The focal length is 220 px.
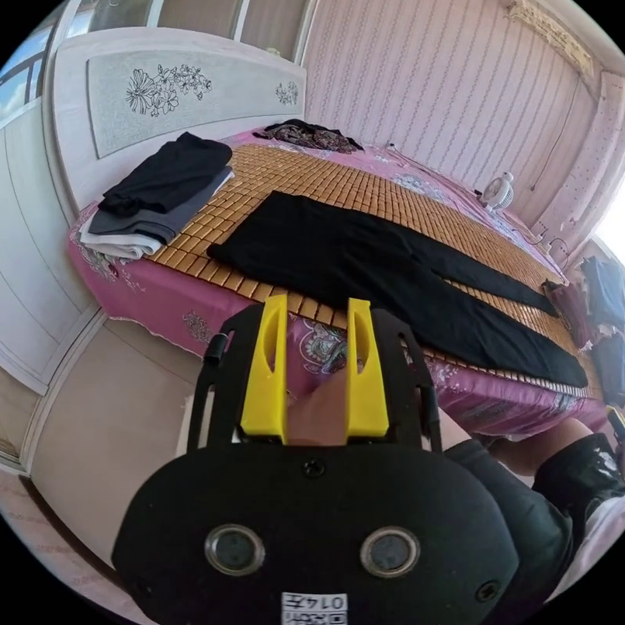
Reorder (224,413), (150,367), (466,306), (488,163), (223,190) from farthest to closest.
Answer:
(488,163) → (150,367) → (223,190) → (466,306) → (224,413)

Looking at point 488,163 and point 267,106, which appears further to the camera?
point 488,163

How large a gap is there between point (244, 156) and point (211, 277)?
0.667 metres

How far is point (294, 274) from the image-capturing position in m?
0.338

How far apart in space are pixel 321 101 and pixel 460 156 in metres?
1.342

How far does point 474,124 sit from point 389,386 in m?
2.302

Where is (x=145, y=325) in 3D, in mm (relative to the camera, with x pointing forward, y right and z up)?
(558, -512, -49)

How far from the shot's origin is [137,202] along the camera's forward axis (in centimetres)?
29.7

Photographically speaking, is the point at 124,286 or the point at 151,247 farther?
the point at 124,286

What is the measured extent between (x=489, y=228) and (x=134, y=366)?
1.660 m

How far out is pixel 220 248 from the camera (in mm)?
334

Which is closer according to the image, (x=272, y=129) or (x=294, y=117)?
(x=272, y=129)

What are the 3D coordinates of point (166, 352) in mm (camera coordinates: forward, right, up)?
(715, -549, -157)

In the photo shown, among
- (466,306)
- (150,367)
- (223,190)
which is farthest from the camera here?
(150,367)

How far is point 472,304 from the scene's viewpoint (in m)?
0.378

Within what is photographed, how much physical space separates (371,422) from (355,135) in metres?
2.211

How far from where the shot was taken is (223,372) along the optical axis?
0.078m

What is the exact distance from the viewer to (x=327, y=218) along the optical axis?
0.460m

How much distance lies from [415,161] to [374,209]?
143.7 cm

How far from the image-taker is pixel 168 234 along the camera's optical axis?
304 mm

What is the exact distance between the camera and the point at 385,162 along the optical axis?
1.115 m

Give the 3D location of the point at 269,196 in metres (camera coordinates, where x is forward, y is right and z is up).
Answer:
(0.489, -0.109, 0.287)

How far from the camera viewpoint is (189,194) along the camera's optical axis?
364 mm
